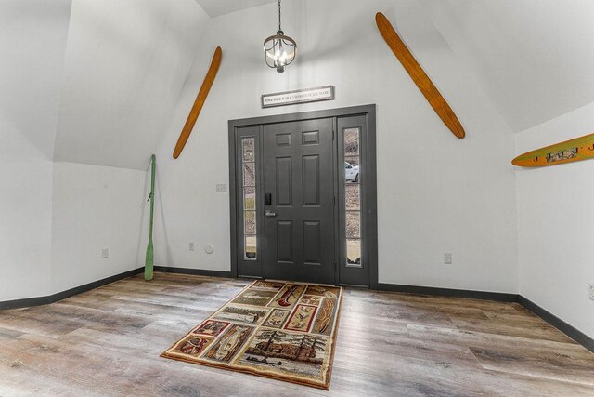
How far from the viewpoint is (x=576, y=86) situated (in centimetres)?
174

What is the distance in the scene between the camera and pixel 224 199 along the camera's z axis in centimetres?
348

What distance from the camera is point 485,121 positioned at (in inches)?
104

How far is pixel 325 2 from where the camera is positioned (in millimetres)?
3088

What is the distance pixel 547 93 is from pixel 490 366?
81.3 inches

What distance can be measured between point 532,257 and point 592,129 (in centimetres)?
125

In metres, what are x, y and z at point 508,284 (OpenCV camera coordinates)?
(2.18, 0.89, 2.61)

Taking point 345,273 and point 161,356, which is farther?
point 345,273

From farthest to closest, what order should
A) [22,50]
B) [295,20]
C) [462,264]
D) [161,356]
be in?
[295,20] > [462,264] > [22,50] > [161,356]

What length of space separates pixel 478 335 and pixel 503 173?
1633mm

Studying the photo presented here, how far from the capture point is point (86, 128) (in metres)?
2.81

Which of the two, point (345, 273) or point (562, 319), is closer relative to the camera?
point (562, 319)

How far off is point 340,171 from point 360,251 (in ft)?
3.28

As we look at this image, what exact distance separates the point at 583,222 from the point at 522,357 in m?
1.06

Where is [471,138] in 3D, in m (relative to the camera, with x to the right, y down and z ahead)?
(1.85, -0.64, 2.68)

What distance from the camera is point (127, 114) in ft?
10.4

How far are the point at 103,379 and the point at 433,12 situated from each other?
163 inches

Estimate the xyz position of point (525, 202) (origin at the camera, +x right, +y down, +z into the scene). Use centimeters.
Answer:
(223, 4, 246)

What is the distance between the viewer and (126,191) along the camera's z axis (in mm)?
3590

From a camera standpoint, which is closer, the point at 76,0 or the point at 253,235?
the point at 76,0

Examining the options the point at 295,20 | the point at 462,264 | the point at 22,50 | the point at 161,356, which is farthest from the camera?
the point at 295,20

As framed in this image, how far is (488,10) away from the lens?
2002 millimetres

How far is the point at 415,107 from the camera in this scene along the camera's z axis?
2.81 meters
